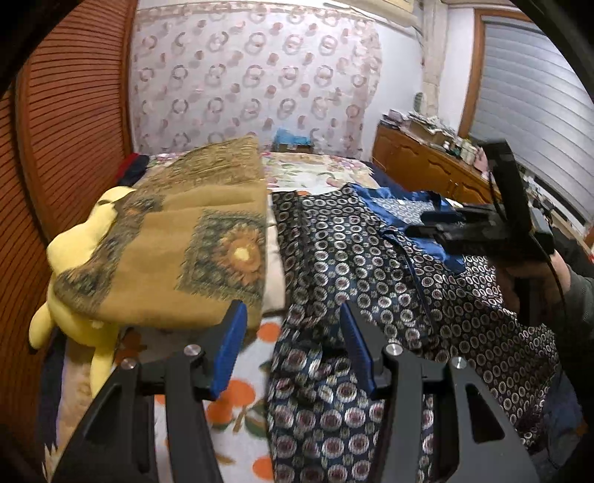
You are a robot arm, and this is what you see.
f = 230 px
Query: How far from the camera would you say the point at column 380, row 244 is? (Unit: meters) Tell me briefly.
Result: The camera is 0.3 m from the point at column 380, row 244.
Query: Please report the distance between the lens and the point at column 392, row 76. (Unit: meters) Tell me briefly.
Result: It's 1.7 m away.
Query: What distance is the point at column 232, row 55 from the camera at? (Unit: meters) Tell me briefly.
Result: Somewhere near 1.4 m.
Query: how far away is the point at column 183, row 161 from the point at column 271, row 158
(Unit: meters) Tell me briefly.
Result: Just about 1.1 m.
